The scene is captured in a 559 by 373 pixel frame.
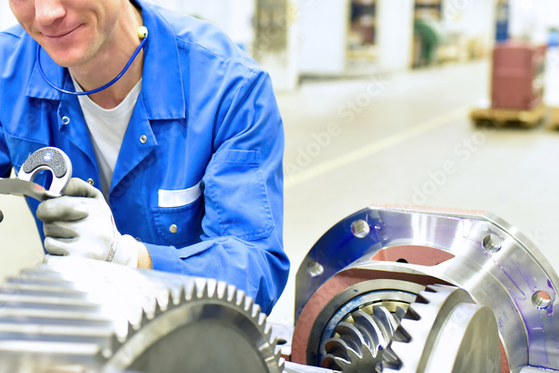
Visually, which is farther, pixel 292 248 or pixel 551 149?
pixel 551 149

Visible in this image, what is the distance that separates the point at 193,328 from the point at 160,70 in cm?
90

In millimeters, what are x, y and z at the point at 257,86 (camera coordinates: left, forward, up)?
(48, 1574, 218)

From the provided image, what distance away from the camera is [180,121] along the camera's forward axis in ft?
5.15

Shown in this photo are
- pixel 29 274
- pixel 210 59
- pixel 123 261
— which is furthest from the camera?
pixel 210 59

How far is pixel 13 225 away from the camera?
392 cm

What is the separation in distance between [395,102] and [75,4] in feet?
27.2

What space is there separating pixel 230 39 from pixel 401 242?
722mm

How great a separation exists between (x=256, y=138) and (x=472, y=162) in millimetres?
4549

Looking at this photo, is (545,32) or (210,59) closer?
(210,59)

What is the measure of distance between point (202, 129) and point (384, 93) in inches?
358

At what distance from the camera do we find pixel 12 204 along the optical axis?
4360mm

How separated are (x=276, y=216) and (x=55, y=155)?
0.54 m

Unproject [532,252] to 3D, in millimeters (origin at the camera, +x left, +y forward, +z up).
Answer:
(-454, 1351, -117)

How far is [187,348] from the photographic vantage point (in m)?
0.78

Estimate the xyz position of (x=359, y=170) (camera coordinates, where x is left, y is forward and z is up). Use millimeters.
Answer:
(-586, 5384, 122)

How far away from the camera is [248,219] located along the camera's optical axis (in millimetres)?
1424

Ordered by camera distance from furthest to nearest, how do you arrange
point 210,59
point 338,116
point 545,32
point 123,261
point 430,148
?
1. point 545,32
2. point 338,116
3. point 430,148
4. point 210,59
5. point 123,261

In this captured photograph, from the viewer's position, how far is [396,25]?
13819 mm

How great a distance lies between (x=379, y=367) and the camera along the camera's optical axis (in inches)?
35.7

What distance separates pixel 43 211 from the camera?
3.70 feet

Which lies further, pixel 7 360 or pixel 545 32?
pixel 545 32

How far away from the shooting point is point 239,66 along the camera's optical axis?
5.21 feet
